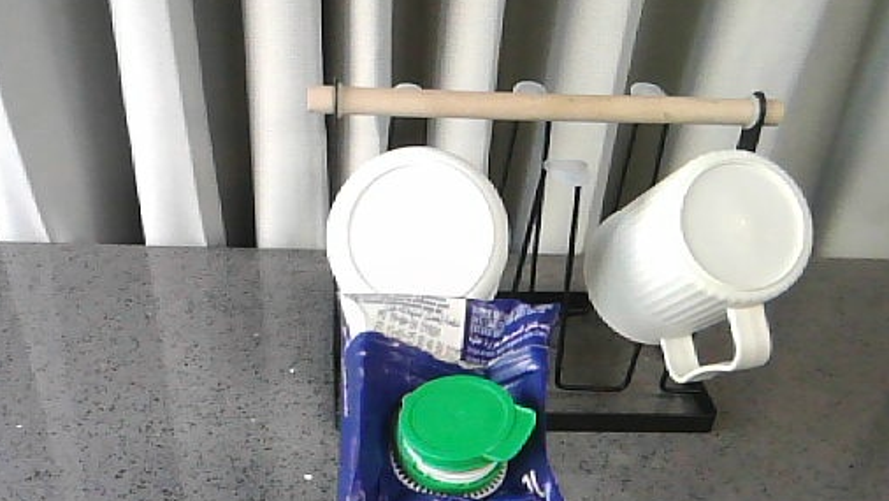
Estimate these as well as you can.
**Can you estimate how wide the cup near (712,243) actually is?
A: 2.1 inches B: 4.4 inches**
B

